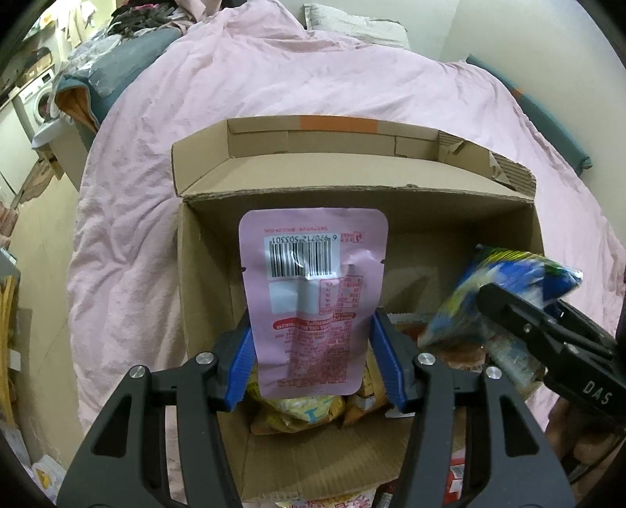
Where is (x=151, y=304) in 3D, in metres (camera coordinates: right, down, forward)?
(-0.168, 0.055, 0.204)

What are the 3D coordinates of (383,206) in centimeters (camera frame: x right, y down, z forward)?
(4.4, -2.8, 14.6)

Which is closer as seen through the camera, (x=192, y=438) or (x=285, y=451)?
(x=192, y=438)

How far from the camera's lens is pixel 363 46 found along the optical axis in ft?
2.147

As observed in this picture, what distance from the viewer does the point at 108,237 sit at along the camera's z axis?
8.36 inches

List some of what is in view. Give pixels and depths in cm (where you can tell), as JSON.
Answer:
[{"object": "rumpled pink cotton duvet", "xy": [297, 98], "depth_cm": 42.0}, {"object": "white front-loading washing machine", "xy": [39, 102]}]

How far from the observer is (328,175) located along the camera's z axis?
0.135 m

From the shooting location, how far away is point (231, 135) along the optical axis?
0.800ft

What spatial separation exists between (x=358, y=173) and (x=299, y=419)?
0.172 metres

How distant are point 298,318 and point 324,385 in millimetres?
48

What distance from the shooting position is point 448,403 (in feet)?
0.165

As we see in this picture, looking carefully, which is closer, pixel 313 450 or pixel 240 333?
pixel 240 333

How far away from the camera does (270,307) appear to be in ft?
0.317

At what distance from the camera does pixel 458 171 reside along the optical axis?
209 mm

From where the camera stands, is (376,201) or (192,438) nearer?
(192,438)

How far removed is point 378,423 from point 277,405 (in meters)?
0.098

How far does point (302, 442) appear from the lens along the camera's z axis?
149 millimetres

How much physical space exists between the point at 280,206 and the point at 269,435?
0.601 ft
